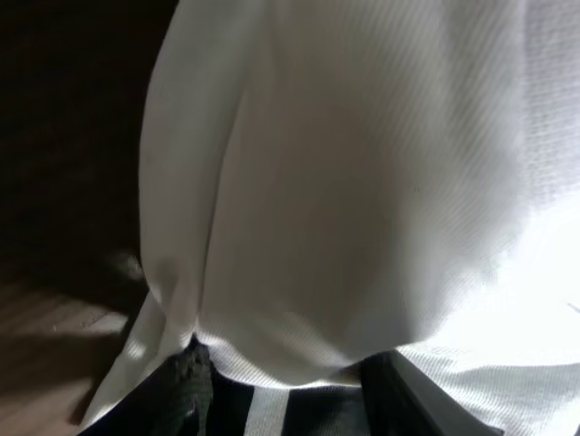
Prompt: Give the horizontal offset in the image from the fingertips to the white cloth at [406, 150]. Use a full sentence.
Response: Seen from the wrist camera, the white cloth at [406, 150] is offset from the fingertips by 25 millimetres right.

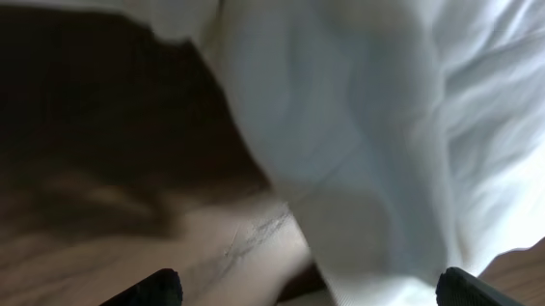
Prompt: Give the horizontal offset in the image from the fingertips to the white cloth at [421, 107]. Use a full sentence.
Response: Seen from the wrist camera, the white cloth at [421, 107] is offset from the fingertips by 37 millimetres right.

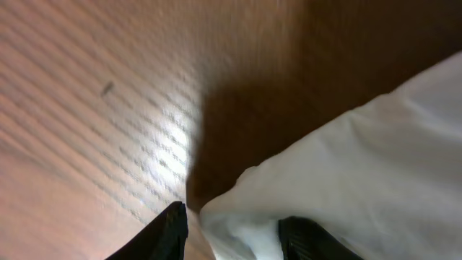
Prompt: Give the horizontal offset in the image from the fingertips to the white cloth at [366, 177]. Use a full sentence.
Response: Seen from the wrist camera, the white cloth at [366, 177] is offset from the fingertips by 52 millimetres right.

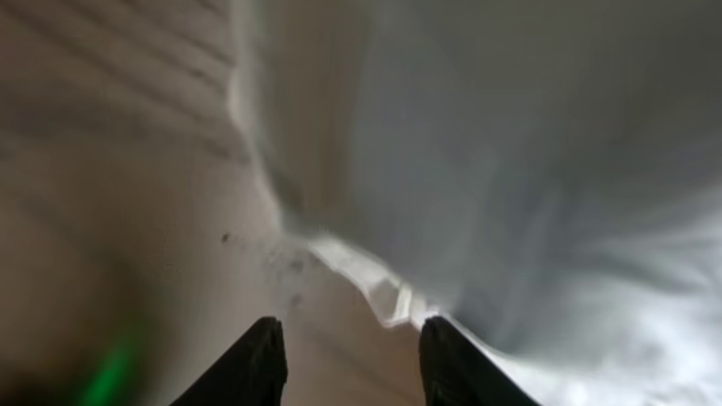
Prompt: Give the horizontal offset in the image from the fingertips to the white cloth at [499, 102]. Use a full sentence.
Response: Seen from the wrist camera, the white cloth at [499, 102] is offset from the fingertips by 33 millimetres right.

